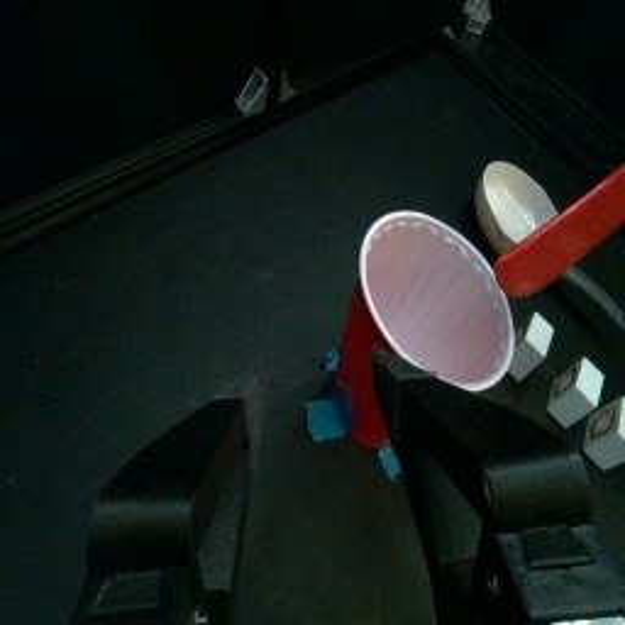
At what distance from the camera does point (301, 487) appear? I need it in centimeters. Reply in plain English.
The distance from the camera to point (301, 487) is 27.8 cm.
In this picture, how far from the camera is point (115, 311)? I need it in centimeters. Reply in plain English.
The estimated depth of point (115, 311) from the camera is 30.0 cm.
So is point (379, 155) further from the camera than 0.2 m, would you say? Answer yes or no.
yes
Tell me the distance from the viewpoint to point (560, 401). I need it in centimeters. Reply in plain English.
Point (560, 401) sits 36.6 cm from the camera.
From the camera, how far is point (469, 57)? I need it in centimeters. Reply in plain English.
The z-distance from the camera to point (469, 57) is 72.9 cm.
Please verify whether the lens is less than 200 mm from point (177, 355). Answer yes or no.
no
